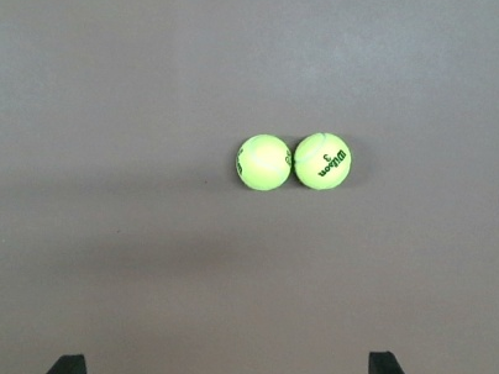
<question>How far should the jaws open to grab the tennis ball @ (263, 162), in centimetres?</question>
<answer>6.4 centimetres</answer>
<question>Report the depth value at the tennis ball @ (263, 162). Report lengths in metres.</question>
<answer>0.558 metres</answer>
